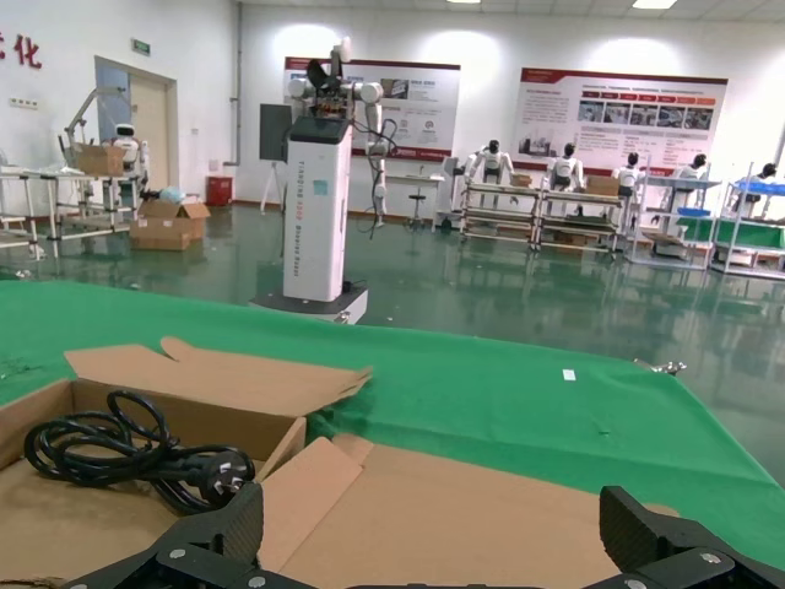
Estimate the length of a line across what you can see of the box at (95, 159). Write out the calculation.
Actual span: about 41.6 cm
Endpoints: (77, 159), (122, 161)
Span in pixels = sqrt((122 - 77)^2 + (161 - 159)^2) = 45 px
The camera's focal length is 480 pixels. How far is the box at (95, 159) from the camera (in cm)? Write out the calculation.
Distance = focal length * actual span / span in pixels = 480 * 41.6 / 45 = 443.7 cm
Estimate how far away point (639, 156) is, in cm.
610.1
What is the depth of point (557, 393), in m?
0.642
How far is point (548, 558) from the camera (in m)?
0.350
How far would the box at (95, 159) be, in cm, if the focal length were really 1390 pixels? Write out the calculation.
Distance = focal length * actual span / span in pixels = 1390 * 41.6 / 45 = 1285.0 cm
